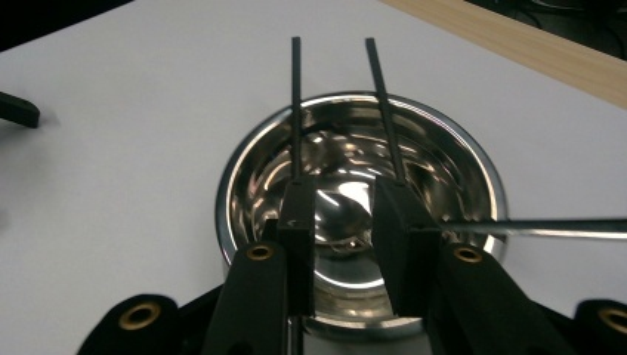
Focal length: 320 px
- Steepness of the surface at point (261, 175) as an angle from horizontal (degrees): 63 degrees
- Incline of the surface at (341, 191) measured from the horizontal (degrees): 3 degrees
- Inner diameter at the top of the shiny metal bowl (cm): 12.5 centimetres
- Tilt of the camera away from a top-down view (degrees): 34 degrees
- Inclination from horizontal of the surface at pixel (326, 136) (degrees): 49 degrees
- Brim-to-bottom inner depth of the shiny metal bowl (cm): 3.7 centimetres
